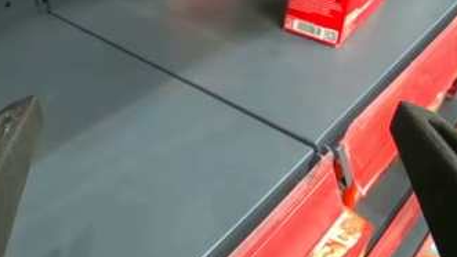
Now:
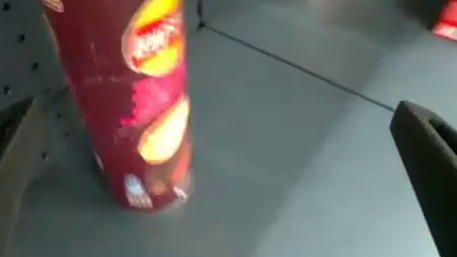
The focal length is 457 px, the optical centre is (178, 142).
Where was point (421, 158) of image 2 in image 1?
on the gripper
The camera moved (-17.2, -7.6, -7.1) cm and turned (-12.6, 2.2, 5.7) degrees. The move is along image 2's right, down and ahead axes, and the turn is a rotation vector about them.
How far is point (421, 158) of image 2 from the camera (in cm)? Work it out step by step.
Same point in image 1: it moves with the camera, so can't triangulate
Estimated depth ≈ 10.9 cm
